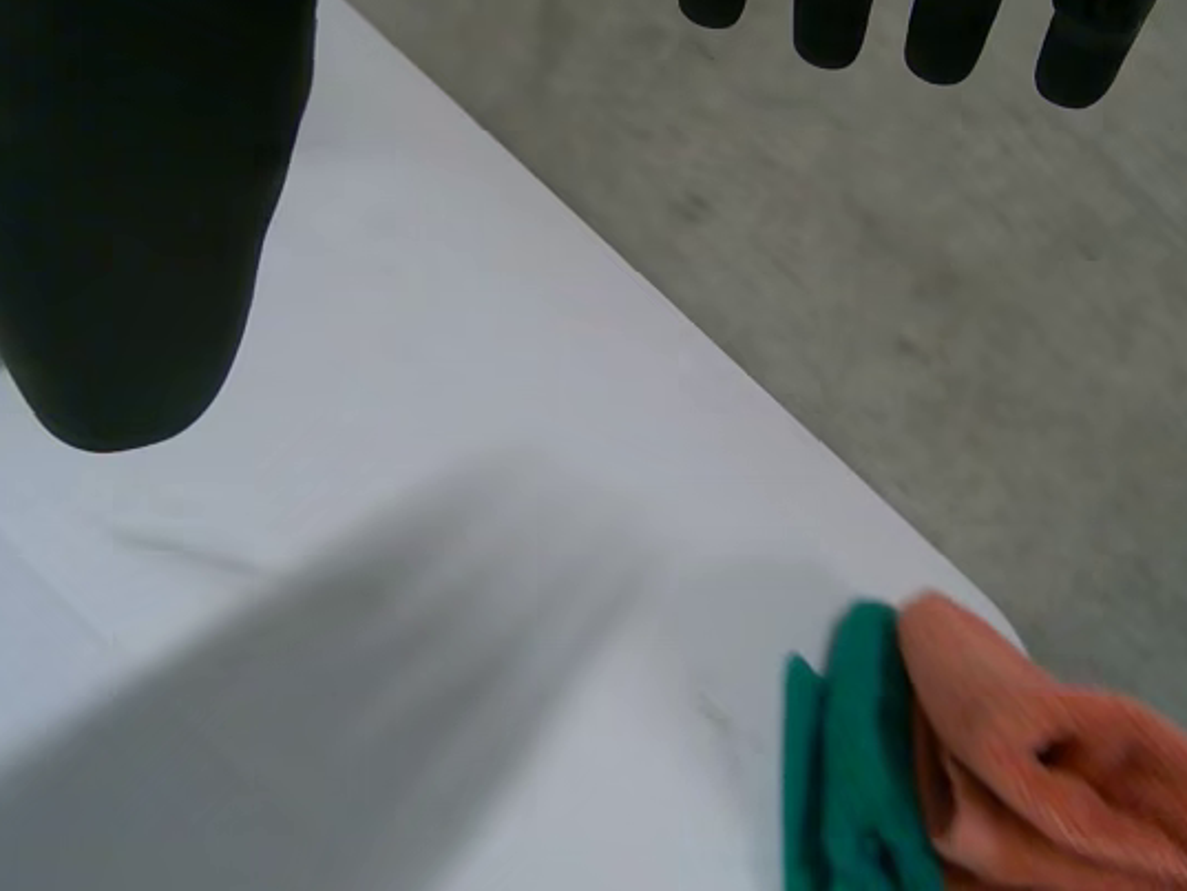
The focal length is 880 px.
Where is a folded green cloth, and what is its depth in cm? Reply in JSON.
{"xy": [845, 797], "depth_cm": 32.3}
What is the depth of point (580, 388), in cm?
50.1
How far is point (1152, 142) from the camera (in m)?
0.609
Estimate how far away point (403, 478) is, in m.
0.345
